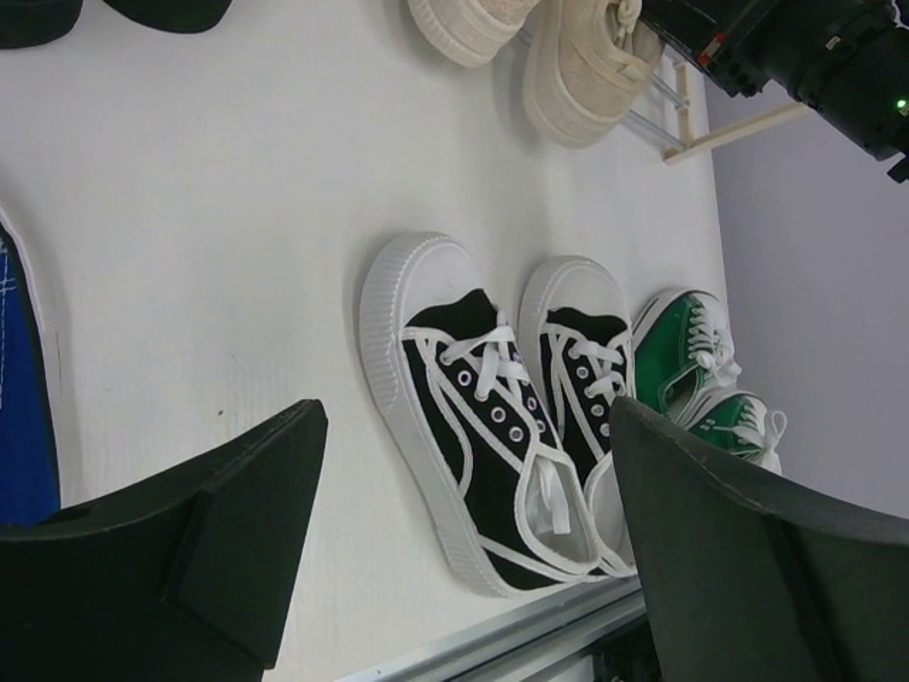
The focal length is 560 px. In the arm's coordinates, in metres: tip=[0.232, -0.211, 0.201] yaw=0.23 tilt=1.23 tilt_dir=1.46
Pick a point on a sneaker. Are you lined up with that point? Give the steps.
Sneaker: at (459, 404)
Going straight down, the gripper lands at: (219, 436)
Gap right in the picture ~ 0.117 m
Gap up in the picture ~ 0.022 m
Picture right, in the arm's axes = (cos(yaw), sin(yaw)) = (cos(0.23), sin(0.23)) = (0.974, 0.228)
Picture up, in the arm's axes = (-sin(yaw), cos(yaw)) = (-0.228, 0.974)
Move = gap right * picture right + gap up * picture up = 0.117 * (0.974, 0.228) + 0.022 * (-0.228, 0.974) = (0.109, 0.048) m
Target = tip + move = (0.232, -0.211) + (0.109, 0.048) = (0.341, -0.163) m
Length of the move = sqrt(0.109**2 + 0.048**2) = 0.119 m
Lined up (within 0.02 m)? 0.119 >= 0.02, so no
